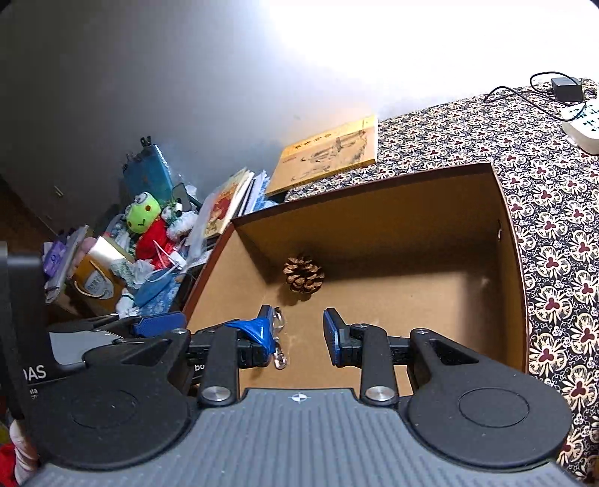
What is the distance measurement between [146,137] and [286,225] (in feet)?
2.32

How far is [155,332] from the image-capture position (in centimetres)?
21.0

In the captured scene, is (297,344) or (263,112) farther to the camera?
(263,112)

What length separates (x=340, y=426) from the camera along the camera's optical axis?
47 millimetres

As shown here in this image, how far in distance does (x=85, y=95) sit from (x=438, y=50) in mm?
1075

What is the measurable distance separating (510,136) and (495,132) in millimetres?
31

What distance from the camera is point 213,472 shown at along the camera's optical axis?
0.109ft

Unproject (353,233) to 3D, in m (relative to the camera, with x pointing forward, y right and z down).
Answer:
(0.321, 0.061, -0.012)

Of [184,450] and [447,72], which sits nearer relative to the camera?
[184,450]

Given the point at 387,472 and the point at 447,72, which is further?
the point at 447,72

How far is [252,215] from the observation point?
0.35 m

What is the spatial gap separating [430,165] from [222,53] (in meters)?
0.52

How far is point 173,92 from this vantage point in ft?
2.05

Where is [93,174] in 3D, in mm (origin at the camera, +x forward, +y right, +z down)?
(948, -912, -307)

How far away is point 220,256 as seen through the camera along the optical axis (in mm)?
350

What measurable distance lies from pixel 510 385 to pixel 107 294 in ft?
2.98

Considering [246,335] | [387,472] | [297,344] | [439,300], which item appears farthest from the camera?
[297,344]

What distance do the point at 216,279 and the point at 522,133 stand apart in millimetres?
521

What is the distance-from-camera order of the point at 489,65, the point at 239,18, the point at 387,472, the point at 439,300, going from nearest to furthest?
1. the point at 387,472
2. the point at 439,300
3. the point at 489,65
4. the point at 239,18

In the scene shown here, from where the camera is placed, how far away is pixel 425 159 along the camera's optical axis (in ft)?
1.36

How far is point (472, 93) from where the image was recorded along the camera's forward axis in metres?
0.45

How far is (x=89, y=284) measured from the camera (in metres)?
0.65

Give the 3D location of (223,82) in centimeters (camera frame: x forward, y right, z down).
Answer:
(58.9, -19.1, -39.8)
